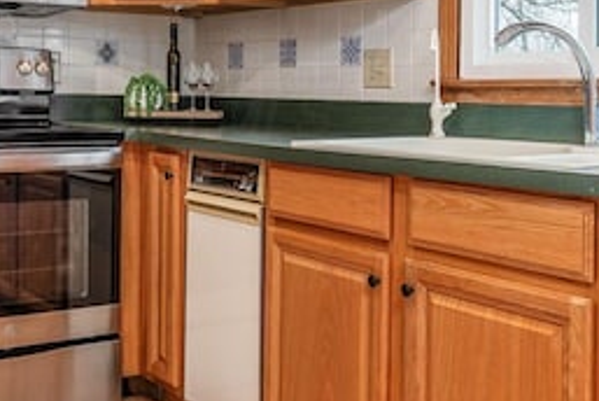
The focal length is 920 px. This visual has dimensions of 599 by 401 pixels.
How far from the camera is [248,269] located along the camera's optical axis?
2538 millimetres

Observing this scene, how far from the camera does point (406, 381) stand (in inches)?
82.1

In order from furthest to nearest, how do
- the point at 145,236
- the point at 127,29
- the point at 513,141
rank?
the point at 127,29, the point at 145,236, the point at 513,141

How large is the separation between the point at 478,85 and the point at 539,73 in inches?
6.7

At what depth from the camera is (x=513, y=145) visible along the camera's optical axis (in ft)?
8.04

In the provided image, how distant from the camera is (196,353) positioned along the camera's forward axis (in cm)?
277

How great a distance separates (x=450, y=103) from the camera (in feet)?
8.78

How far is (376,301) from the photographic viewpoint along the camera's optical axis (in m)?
2.15

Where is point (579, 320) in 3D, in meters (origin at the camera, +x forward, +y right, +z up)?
(1.73, 0.48, -0.21)

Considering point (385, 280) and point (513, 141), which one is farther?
point (513, 141)

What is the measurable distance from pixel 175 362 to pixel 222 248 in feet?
1.53

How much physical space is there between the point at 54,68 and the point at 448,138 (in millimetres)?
1476

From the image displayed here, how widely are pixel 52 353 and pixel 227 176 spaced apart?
0.81 m

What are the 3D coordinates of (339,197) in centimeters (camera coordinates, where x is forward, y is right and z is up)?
(221, 9, 1)

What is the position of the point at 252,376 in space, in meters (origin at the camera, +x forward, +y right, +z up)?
(2.55, -0.13, -0.47)

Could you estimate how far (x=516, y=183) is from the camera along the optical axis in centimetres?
178

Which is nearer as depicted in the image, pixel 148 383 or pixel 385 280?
pixel 385 280

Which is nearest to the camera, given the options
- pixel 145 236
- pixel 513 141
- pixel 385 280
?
pixel 385 280

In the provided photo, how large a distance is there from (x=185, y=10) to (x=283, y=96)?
0.56 metres

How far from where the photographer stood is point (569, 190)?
1691 millimetres

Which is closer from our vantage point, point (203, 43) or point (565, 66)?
point (565, 66)

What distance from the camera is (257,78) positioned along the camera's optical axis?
134 inches

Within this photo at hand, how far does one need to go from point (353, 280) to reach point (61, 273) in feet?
3.53
